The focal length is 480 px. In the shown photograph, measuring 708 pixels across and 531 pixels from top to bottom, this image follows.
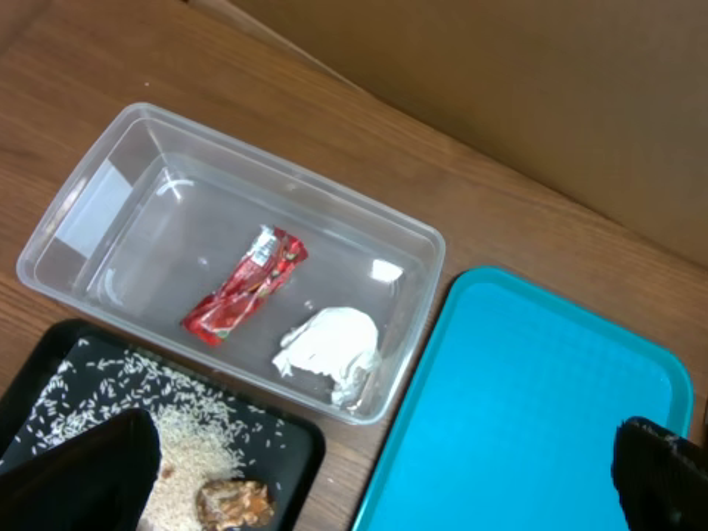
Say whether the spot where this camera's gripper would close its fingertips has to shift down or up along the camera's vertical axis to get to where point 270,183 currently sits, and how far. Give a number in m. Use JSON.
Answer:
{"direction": "up", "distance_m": 0.118}

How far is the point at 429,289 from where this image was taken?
42.6 cm

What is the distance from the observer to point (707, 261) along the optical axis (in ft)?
1.863

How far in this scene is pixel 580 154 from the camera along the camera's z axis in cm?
51.3

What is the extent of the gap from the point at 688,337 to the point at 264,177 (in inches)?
20.88

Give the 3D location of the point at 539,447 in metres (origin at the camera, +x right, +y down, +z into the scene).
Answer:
(0.196, 0.193, 0.492)

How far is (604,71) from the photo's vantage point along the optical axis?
41.2 centimetres

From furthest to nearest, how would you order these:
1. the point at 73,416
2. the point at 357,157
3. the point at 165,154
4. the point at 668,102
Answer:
the point at 357,157 > the point at 165,154 > the point at 73,416 > the point at 668,102

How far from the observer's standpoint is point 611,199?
0.553m

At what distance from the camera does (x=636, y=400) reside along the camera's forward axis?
0.518 meters

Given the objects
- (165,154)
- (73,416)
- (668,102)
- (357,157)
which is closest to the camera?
(668,102)

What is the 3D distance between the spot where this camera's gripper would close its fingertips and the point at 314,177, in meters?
0.380

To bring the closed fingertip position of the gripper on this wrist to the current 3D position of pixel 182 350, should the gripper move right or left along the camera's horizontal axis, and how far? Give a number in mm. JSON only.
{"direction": "left", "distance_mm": 143}

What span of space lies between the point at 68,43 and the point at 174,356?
15.20 inches

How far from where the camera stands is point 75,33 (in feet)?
1.885

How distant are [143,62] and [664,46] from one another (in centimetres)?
53.8

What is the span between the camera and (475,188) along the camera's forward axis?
577 millimetres

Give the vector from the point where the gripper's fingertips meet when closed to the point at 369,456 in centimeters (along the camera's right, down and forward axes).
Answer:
(1.0, 15.6, 38.0)

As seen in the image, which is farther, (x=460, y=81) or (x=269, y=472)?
(x=460, y=81)

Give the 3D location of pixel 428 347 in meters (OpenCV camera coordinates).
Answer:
(0.079, 0.086, 0.502)

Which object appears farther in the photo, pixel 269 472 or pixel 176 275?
pixel 176 275

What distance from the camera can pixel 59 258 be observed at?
42.8 cm

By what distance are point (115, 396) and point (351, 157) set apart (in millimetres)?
350

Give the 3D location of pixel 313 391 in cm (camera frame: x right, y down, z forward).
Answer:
(-3.8, 12.2, 46.6)

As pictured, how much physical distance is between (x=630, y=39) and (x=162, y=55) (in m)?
0.499

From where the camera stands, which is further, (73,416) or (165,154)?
(165,154)

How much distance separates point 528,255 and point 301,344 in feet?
0.950
